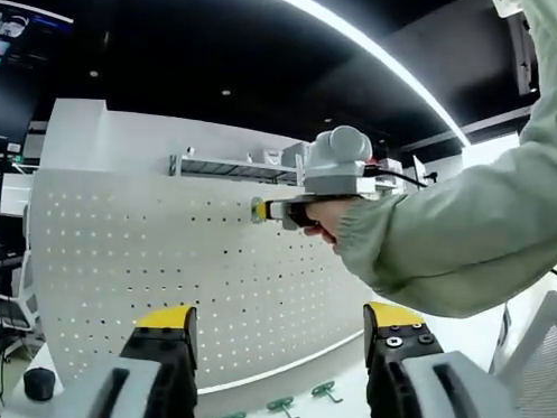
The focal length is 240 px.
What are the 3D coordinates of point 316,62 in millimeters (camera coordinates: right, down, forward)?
(433, -1646, 2282)

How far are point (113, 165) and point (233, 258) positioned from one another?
264.8cm

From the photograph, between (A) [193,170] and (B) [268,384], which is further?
(A) [193,170]

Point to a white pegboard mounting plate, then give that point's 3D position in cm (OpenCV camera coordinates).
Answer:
[140,259], at (-19.5, 7.4, 29.1)

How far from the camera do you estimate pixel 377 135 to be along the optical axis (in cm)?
406.3

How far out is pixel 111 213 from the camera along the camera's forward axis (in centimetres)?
27.3

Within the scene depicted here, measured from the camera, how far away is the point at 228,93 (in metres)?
2.57

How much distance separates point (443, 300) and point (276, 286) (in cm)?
30.4

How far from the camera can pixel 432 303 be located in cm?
15.4

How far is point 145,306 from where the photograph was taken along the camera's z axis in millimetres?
284

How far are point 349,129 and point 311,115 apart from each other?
10.985 ft

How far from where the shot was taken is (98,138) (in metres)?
2.00

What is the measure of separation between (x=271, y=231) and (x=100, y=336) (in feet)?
1.12

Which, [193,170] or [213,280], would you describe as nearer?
[213,280]

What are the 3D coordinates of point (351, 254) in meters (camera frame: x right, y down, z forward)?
(0.067, 0.043, 0.208)

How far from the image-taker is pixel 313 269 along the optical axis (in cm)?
46.2

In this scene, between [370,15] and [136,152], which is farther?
[136,152]

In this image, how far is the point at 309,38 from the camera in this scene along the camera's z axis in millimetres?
1936
